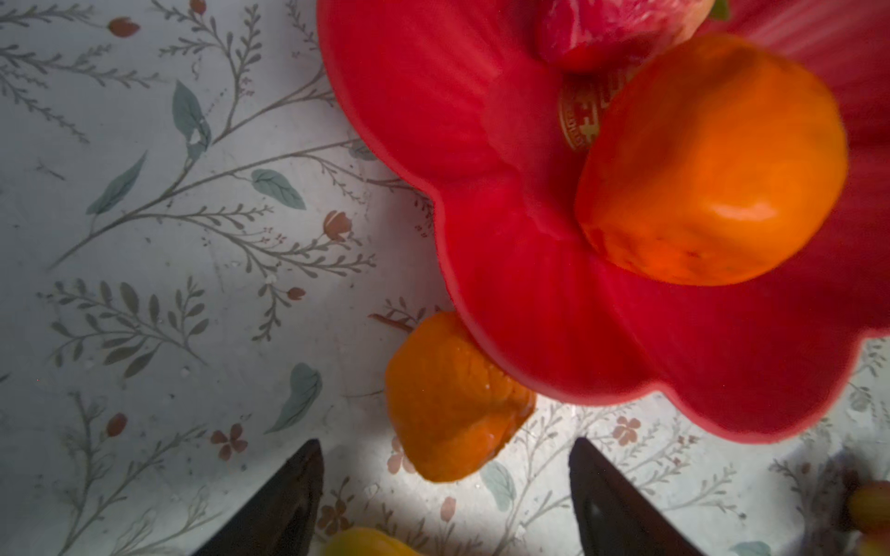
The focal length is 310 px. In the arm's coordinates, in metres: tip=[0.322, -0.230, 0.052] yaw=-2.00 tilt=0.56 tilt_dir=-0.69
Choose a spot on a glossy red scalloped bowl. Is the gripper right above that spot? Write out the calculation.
Glossy red scalloped bowl: pixel (481, 299)
Going straight down, the gripper lands at: (442, 458)
Offset right in the picture: about 0.010 m
Offset up in the picture: about 0.044 m
Picture right, in the arm's axes = (cos(yaw), sin(yaw)) = (cos(-2.00), sin(-2.00)) = (-0.416, -0.909)
Picture up, in the arm's axes = (-sin(yaw), cos(yaw)) = (0.909, -0.416)
Move = offset right * picture right + offset up * picture up = 0.010 * (-0.416, -0.909) + 0.044 * (0.909, -0.416) = (0.036, -0.027) m
Target = tip + move = (0.322, -0.230) + (0.036, -0.027) = (0.358, -0.257) m
Distance to move = sqrt(0.036^2 + (-0.027)^2) = 0.045 m
Lined up (within 0.02 m)? 0.045 >= 0.02, so no
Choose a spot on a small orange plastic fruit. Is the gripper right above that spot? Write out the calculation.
Small orange plastic fruit: pixel (452, 400)
Going straight down, the gripper lands at: (442, 458)
Offset right in the picture: about 0.002 m
Offset up in the picture: about 0.017 m
Picture right, in the arm's axes = (cos(yaw), sin(yaw)) = (cos(-2.00), sin(-2.00)) = (-0.416, -0.909)
Picture up, in the arm's axes = (-sin(yaw), cos(yaw)) = (0.909, -0.416)
Move = offset right * picture right + offset up * picture up = 0.002 * (-0.416, -0.909) + 0.017 * (0.909, -0.416) = (0.015, -0.009) m
Target = tip + move = (0.322, -0.230) + (0.015, -0.009) = (0.337, -0.239) m
Distance to move = sqrt(0.015^2 + (-0.009)^2) = 0.017 m
Lined up (within 0.02 m)? 0.017 < 0.02, so yes
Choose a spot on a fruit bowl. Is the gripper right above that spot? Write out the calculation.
Fruit bowl: pixel (424, 96)
Going straight down, the gripper lands at: (442, 458)
Offset right in the picture: about -0.005 m
Offset up in the picture: about 0.113 m
Picture right, in the arm's axes = (cos(yaw), sin(yaw)) = (cos(-2.00), sin(-2.00)) = (-0.416, -0.909)
Picture up, in the arm's axes = (-sin(yaw), cos(yaw)) = (0.909, -0.416)
Move = offset right * picture right + offset up * picture up = -0.005 * (-0.416, -0.909) + 0.113 * (0.909, -0.416) = (0.105, -0.042) m
Target = tip + move = (0.322, -0.230) + (0.105, -0.042) = (0.427, -0.272) m
Distance to move = sqrt(0.105^2 + (-0.042)^2) = 0.113 m
Lined up (within 0.02 m)? 0.113 >= 0.02, so no
